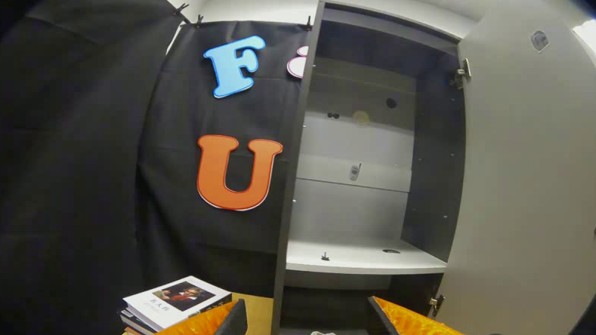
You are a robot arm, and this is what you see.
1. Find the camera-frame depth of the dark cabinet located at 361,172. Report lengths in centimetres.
About 65.4 centimetres from the camera.
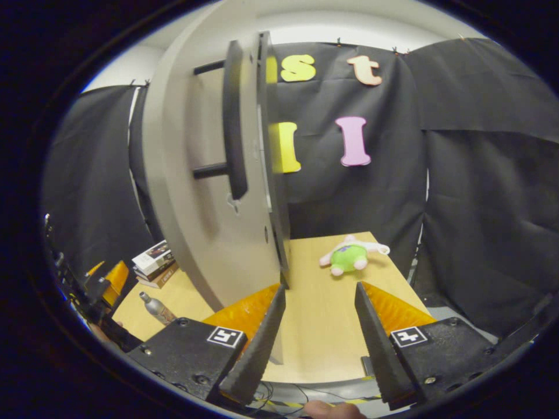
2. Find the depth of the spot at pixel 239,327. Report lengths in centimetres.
About 8.5 centimetres from the camera.
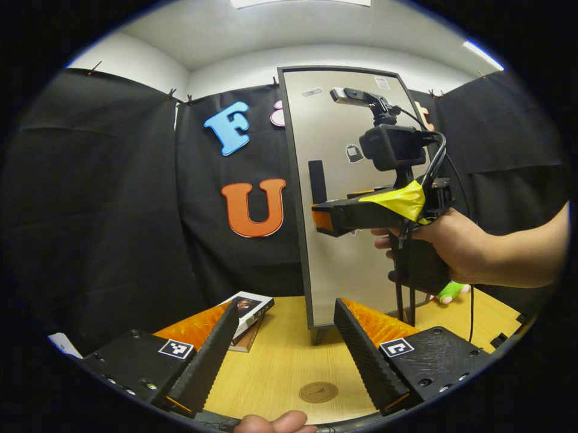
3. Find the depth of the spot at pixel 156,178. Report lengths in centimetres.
About 70.9 centimetres from the camera.
